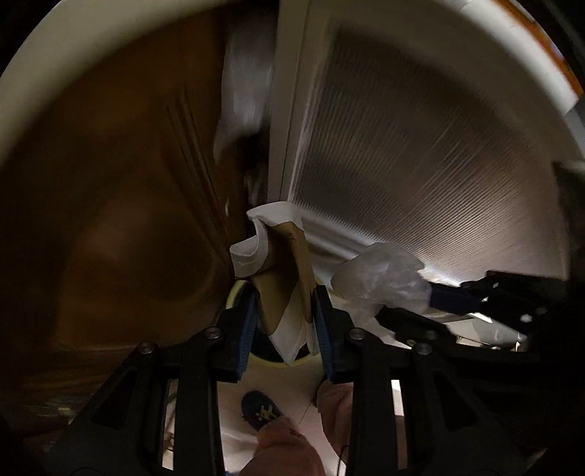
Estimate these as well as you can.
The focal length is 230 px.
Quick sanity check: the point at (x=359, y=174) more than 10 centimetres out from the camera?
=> yes
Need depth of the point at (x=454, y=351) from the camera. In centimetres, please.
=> The depth is 7.6 centimetres.
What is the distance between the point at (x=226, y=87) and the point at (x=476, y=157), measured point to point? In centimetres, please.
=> About 24.2 centimetres, straight-line.
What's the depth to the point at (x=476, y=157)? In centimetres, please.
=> Its depth is about 14.5 centimetres.
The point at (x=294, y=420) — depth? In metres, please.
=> Depth: 0.543 metres.
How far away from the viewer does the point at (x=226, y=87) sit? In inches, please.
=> Looks like 7.0 inches.
